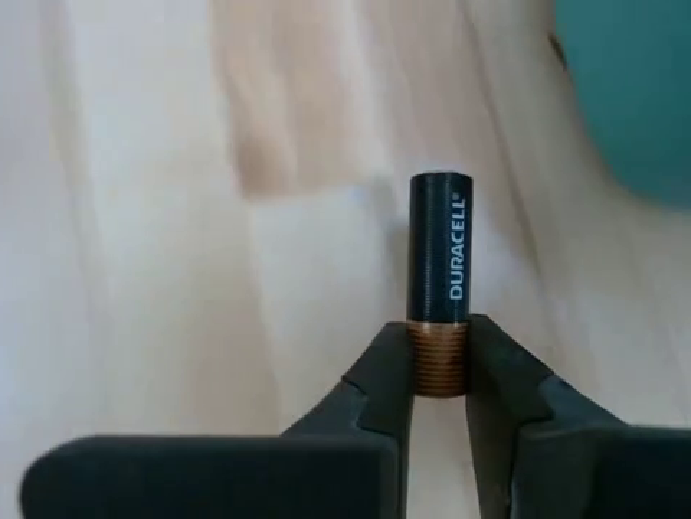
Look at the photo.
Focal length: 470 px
What would the black-and-copper battery measure tip to tip? Round it. Spell it out.
Five centimetres
